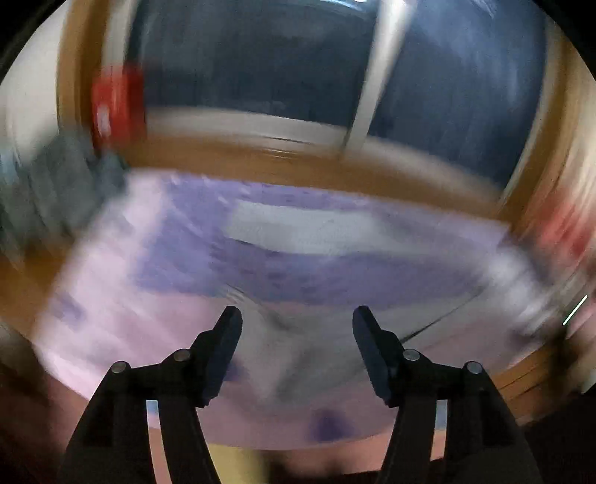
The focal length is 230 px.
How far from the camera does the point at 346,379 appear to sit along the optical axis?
238 millimetres

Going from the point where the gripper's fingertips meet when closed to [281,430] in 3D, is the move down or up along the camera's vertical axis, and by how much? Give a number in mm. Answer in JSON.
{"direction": "down", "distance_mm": 148}

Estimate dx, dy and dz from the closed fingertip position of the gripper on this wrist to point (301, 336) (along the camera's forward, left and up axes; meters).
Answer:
(0.139, -0.007, -0.070)

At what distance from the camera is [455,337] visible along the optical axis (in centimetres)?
31.2

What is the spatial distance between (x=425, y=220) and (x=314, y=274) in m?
0.392

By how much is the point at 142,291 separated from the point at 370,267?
36.2cm

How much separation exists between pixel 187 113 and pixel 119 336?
50.6cm

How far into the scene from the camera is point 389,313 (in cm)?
32.4

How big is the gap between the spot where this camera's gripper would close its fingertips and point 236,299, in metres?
0.175

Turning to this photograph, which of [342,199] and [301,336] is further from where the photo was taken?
[342,199]

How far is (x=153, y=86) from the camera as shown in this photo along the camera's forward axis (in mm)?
369

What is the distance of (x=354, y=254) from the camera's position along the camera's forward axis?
402 mm

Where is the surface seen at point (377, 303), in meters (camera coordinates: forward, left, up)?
(0.334, -0.126, -0.081)

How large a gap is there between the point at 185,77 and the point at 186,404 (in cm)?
60.7

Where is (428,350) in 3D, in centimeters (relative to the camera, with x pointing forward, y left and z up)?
(28.6, -20.4, -15.2)

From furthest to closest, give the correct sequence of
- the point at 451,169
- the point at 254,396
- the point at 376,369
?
the point at 451,169 → the point at 254,396 → the point at 376,369

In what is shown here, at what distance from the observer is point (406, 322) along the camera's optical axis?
317 mm

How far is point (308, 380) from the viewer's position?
230mm

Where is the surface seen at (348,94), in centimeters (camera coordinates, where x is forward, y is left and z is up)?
(44.2, -12.5, 37.6)

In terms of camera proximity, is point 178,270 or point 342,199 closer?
point 178,270

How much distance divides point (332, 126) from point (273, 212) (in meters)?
0.280

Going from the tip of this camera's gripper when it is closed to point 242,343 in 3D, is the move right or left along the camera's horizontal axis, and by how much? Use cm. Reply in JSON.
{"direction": "left", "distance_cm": 6.2}

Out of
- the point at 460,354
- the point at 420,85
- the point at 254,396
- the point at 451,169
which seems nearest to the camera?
the point at 254,396

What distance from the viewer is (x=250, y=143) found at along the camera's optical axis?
1.635 ft

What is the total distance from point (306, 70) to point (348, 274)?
18.06 inches

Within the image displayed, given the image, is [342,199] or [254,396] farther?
[342,199]

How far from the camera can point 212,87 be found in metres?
0.411
